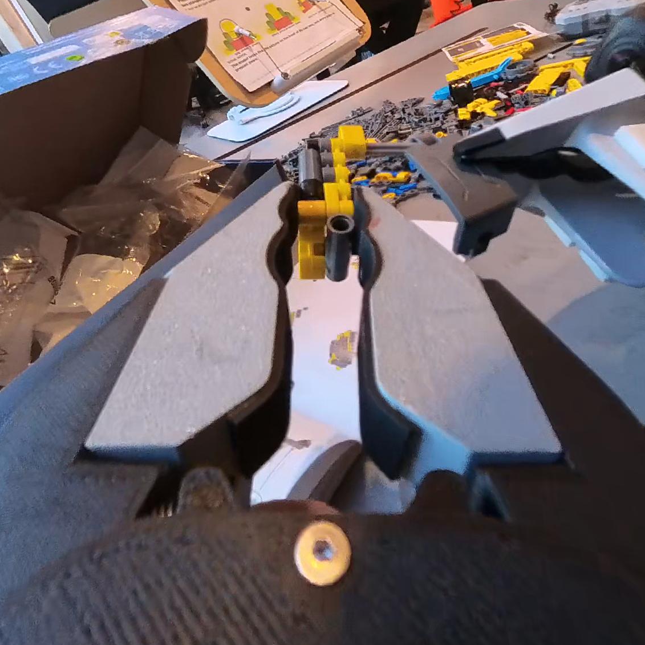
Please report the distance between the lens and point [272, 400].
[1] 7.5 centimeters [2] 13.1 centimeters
1
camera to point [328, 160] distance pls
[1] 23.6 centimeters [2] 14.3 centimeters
2
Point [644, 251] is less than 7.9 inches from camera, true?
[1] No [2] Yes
2
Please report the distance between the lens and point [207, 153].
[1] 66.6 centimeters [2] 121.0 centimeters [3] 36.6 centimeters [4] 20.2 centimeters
1
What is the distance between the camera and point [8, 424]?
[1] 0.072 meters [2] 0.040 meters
1
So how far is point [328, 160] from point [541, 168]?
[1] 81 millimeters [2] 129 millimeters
1
